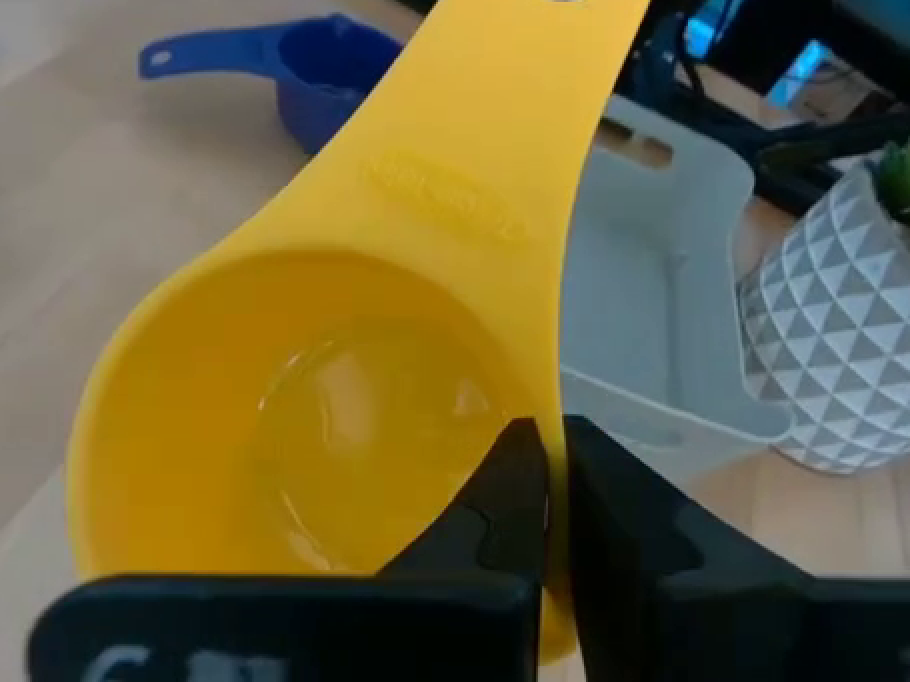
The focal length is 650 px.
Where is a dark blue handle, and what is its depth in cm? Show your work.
Location: (221, 51)
Edges: (143, 50), (277, 50)
Span in the image = 277 − 143 = 134 px
True span ≈ 6.5 cm
Depth = focal length × true span ÷ span in the image = 650 × 6.5 ÷ 134 = 31.5 cm
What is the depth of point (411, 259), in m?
0.106
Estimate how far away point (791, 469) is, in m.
0.355
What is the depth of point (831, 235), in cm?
30.6
